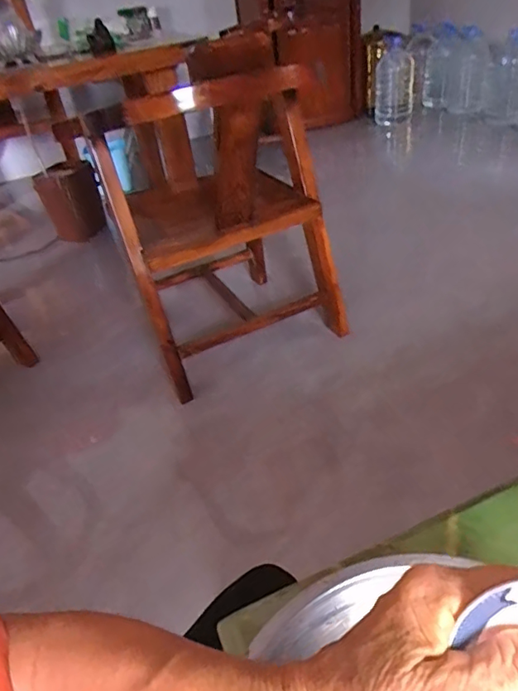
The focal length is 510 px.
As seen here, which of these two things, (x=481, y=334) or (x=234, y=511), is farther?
(x=481, y=334)

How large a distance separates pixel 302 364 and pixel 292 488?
492 mm

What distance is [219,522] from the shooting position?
1.031m

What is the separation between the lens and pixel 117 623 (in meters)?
0.270

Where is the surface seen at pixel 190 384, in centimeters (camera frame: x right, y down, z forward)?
(-18.8, 10.6, 139.8)

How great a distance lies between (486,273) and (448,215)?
1.628ft

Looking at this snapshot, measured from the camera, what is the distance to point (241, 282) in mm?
1765

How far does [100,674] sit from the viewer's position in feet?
0.816

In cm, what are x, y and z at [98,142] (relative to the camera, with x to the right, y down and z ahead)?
(-34.6, -43.5, 109.1)

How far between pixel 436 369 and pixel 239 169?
71.3cm

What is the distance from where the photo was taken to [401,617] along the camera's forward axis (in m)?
0.192

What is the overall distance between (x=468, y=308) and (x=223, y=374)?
0.771 metres

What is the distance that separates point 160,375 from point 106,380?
0.678 feet

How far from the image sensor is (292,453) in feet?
3.709

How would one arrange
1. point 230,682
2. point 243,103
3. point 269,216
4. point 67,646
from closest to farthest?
point 230,682 < point 67,646 < point 243,103 < point 269,216

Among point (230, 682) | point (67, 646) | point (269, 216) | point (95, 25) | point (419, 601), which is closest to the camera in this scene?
point (419, 601)

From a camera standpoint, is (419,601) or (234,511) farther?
(234,511)

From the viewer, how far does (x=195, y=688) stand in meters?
0.221

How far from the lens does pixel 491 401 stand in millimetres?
1201

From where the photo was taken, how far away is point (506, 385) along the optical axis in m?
1.246

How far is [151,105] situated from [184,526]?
82.2 cm

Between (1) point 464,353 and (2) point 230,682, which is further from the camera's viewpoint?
(1) point 464,353

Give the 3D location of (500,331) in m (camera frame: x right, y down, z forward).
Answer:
(0.687, -0.041, 1.432)
